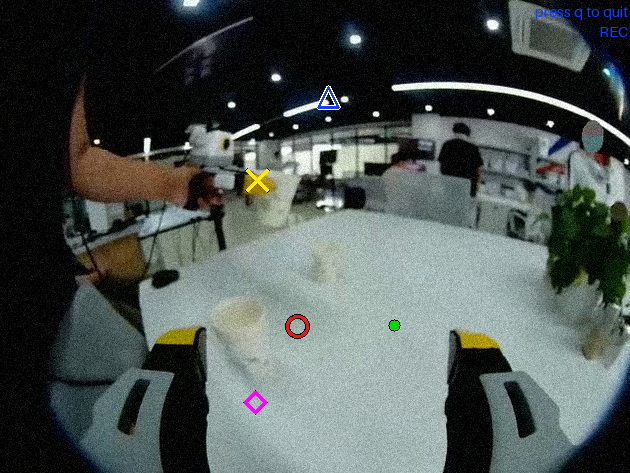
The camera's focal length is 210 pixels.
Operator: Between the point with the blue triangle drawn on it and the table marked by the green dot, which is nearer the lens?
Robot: the table marked by the green dot
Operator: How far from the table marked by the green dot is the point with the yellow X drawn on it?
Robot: 13.1 inches
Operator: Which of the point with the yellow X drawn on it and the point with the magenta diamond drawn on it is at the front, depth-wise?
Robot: the point with the magenta diamond drawn on it
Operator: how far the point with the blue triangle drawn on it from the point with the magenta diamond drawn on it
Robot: 195.2 inches
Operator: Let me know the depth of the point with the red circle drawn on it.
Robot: 13.7 inches
